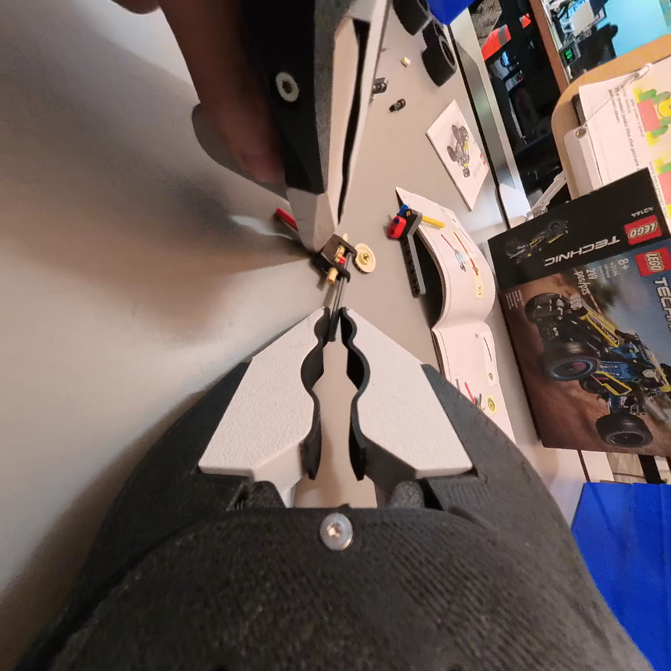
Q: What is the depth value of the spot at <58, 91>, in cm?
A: Maybe 10.3 cm.
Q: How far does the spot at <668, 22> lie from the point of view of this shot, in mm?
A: That's 3284 mm.
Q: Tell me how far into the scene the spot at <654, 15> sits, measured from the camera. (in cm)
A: 326.6 cm.
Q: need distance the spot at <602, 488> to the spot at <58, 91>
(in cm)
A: 62.1 cm
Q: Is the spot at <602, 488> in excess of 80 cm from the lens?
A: no
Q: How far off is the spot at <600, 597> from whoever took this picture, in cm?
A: The camera is 4.6 cm from the spot at <600, 597>.
